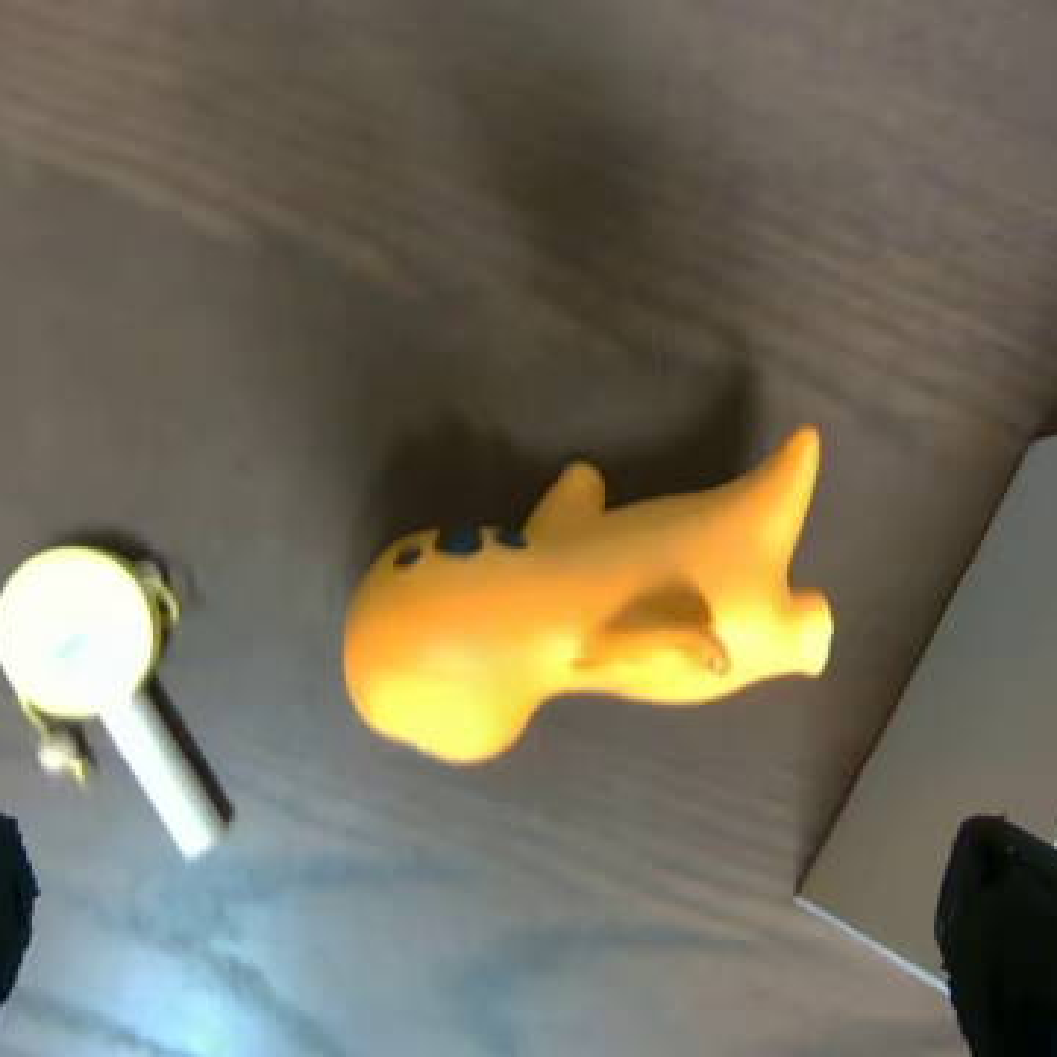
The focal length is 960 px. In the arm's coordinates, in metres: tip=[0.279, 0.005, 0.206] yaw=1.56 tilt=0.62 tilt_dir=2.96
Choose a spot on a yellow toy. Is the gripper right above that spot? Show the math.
Yellow toy: at (629, 603)
Spot straight below the gripper: (388, 743)
Error right in the image: about 0.063 m
Error up in the image: about 0.040 m
Image right, in the arm's axes = (cos(yaw), sin(yaw)) = (cos(1.56), sin(1.56)) = (0.011, 1.000)
Image up, in the arm's axes = (-sin(yaw), cos(yaw)) = (-1.000, 0.011)
Move = error right * image right + error up * image up = 0.063 * (0.011, 1.000) + 0.040 * (-1.000, 0.011) = (-0.039, 0.063) m
Goal = tip + move = (0.279, 0.005) + (-0.039, 0.063) = (0.240, 0.068) m
Distance to move = sqrt((-0.039)^2 + 0.063^2) = 0.074 m
Lined up (within 0.02 m)? 0.074 >= 0.02, so no
